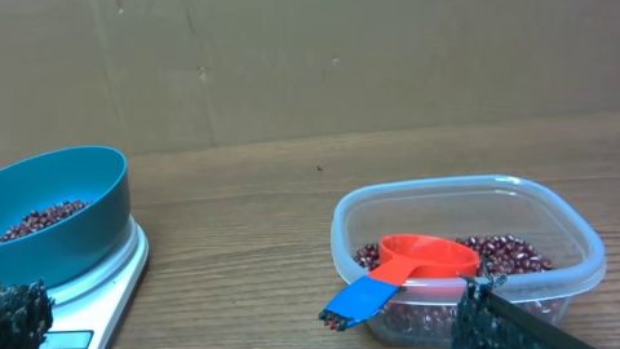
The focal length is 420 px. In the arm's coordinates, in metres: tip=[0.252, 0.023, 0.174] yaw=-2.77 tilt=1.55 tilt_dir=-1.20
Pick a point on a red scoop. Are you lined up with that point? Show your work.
Red scoop: at (421, 261)
Spot straight below the gripper: below the picture
Gap right in the picture ≈ 0.088 m
Gap up in the picture ≈ 0.138 m
Picture right, in the arm's axes = (cos(yaw), sin(yaw)) = (cos(-2.77), sin(-2.77)) = (-0.932, -0.363)
Picture up, in the arm's axes = (-sin(yaw), cos(yaw)) = (0.363, -0.932)
Move = gap right × picture right + gap up × picture up = 0.088 × (-0.932, -0.363) + 0.138 × (0.363, -0.932) = (-0.032, -0.161) m
Goal = tip + move = (0.252, 0.023) + (-0.032, -0.161) = (0.220, -0.138) m
Distance to move = √((-0.032)² + (-0.161)²) = 0.164 m
Lined up (within 0.02 m)? 0.164 ≥ 0.02, so no
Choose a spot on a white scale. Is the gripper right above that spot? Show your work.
White scale: at (78, 309)
Spot straight below the gripper: below the picture
Gap right in the picture ≈ -0.171 m
Gap up in the picture ≈ 0.178 m
Picture right, in the arm's axes = (cos(yaw), sin(yaw)) = (cos(-2.77), sin(-2.77)) = (-0.932, -0.363)
Picture up, in the arm's axes = (-sin(yaw), cos(yaw)) = (0.363, -0.932)
Move = gap right × picture right + gap up × picture up = -0.171 × (-0.932, -0.363) + 0.178 × (0.363, -0.932) = (0.224, -0.104) m
Goal = tip + move = (0.252, 0.023) + (0.224, -0.104) = (0.476, -0.081) m
Distance to move = √(0.224² + (-0.104)²) = 0.247 m
Lined up (within 0.02 m)? 0.247 ≥ 0.02, so no
